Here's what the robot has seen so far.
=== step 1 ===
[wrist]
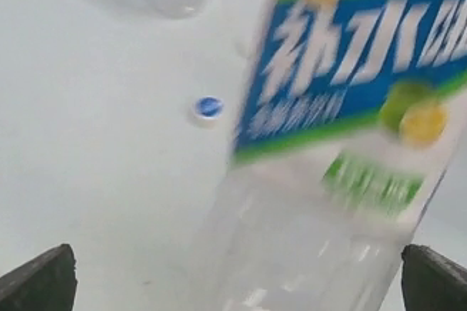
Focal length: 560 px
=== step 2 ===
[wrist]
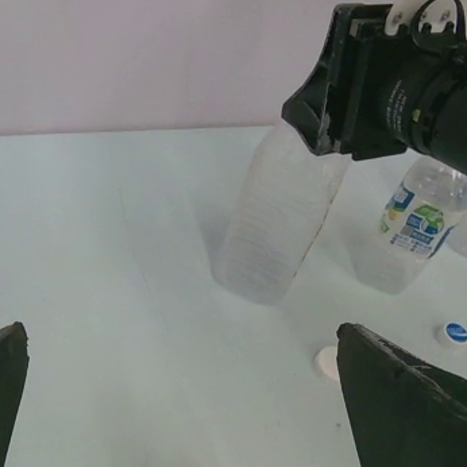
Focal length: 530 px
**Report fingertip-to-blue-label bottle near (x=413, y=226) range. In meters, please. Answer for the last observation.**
0.447

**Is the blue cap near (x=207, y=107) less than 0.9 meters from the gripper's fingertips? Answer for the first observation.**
yes

